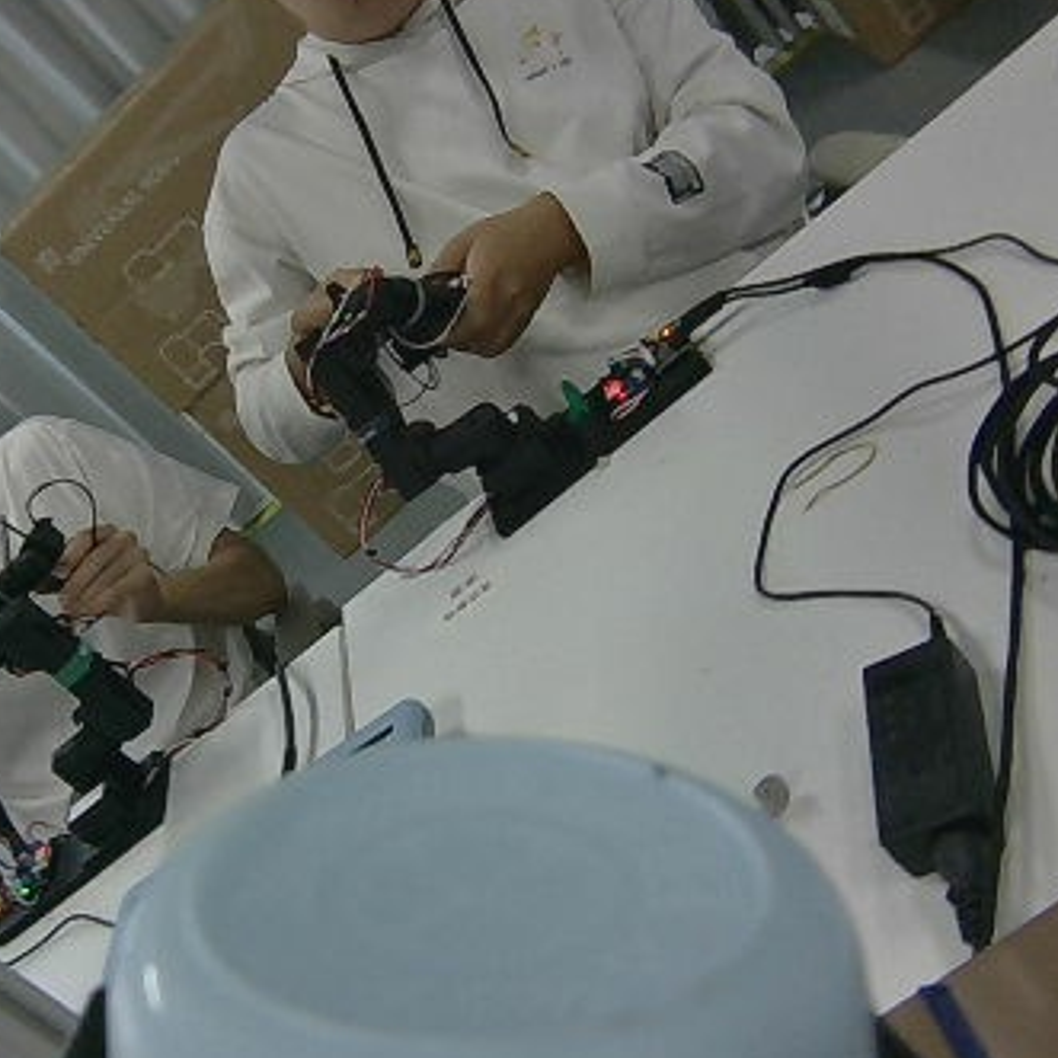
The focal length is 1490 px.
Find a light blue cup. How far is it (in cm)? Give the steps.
Position in the image: (474, 1008)
Edges: (110, 1010), (867, 1010)
Span in the image = 867 − 110 = 757 px
Real span ≈ 5.9 cm
Depth = focal length × real span ÷ span in the image = 1490 × 5.9 ÷ 757 = 11.6 cm
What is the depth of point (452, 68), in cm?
140.4
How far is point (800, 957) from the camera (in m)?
0.113
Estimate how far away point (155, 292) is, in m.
2.862
